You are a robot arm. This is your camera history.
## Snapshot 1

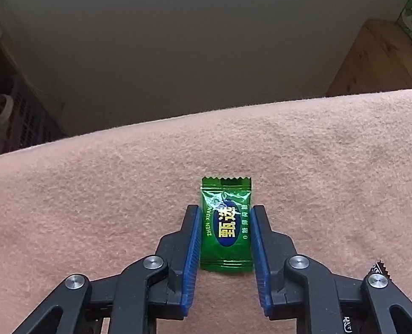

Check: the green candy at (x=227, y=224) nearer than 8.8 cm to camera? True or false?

false

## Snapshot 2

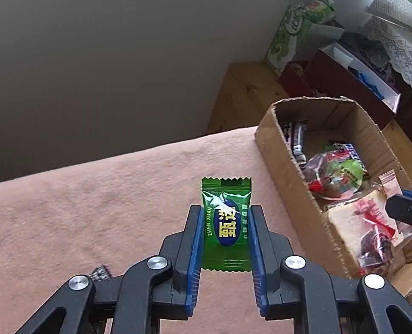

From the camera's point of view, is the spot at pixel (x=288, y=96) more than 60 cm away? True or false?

true

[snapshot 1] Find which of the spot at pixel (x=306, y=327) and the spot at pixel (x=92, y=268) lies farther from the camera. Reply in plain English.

It's the spot at pixel (x=92, y=268).

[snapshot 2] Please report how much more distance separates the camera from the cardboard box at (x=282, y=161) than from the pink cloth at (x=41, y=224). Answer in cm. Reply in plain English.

About 5.3 cm.

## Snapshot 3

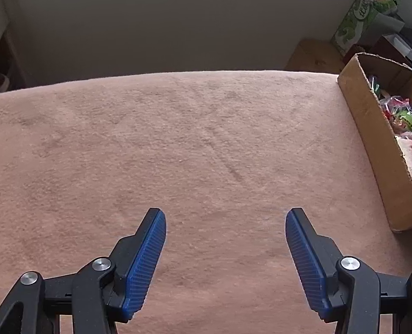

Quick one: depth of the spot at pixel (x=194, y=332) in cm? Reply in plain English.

Approximately 19.0 cm.

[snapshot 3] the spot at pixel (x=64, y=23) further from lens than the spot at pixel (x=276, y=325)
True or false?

true

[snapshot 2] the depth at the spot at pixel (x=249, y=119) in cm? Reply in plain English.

The camera is 82.4 cm from the spot at pixel (x=249, y=119).

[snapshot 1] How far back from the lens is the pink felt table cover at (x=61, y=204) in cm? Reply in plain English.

It's about 12.8 cm away.

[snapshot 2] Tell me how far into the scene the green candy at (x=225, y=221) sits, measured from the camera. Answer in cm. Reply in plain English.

Estimated at 11.9 cm.

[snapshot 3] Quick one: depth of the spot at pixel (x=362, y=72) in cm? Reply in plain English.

28.9 cm from the camera.

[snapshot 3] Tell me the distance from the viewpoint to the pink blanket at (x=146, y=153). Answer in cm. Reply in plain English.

Looks like 25.6 cm.

